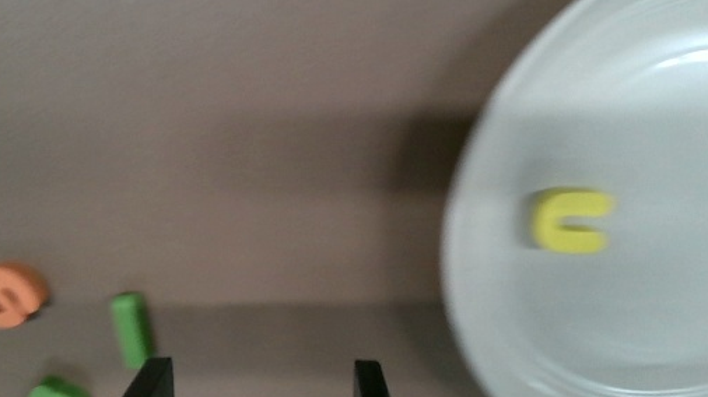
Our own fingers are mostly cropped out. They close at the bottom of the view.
Q: How far in front of the tool tip does the beige plate at (634, 387) sit along the approach axis, ignoring sideways offset?
A. 7.7 cm
B. 11.6 cm
C. 5.1 cm
D. 17.5 cm
A: C. 5.1 cm
Q: How far must the arm move sideways so the gripper is aligned with the beige plate at (634, 387)?
A. 14.7 cm right
B. 14.7 cm left
A: A. 14.7 cm right
